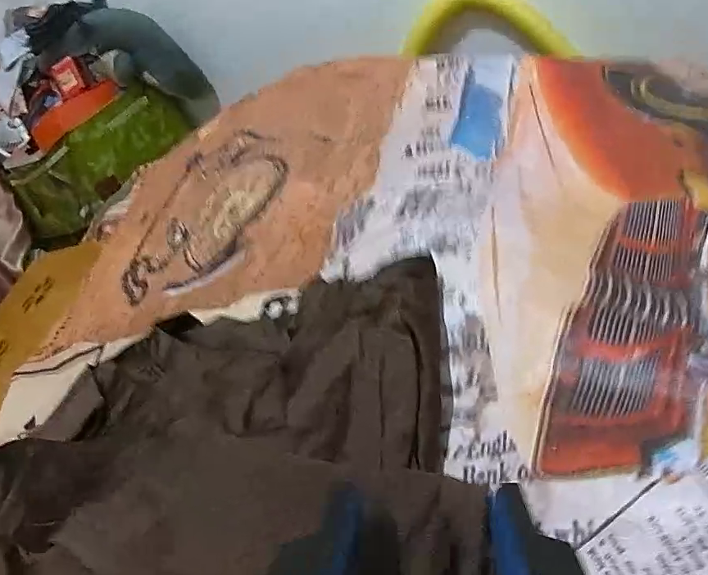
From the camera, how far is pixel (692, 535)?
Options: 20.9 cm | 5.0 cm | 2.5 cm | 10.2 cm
10.2 cm
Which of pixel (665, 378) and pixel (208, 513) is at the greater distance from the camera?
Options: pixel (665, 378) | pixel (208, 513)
pixel (208, 513)
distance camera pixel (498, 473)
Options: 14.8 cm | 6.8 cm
14.8 cm
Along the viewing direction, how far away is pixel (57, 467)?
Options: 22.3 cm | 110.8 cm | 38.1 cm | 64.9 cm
22.3 cm
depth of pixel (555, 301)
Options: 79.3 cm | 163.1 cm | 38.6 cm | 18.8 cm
18.8 cm
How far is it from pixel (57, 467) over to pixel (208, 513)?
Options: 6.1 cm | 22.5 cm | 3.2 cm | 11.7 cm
11.7 cm
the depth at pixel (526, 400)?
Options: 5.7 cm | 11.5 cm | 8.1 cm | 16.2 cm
16.2 cm
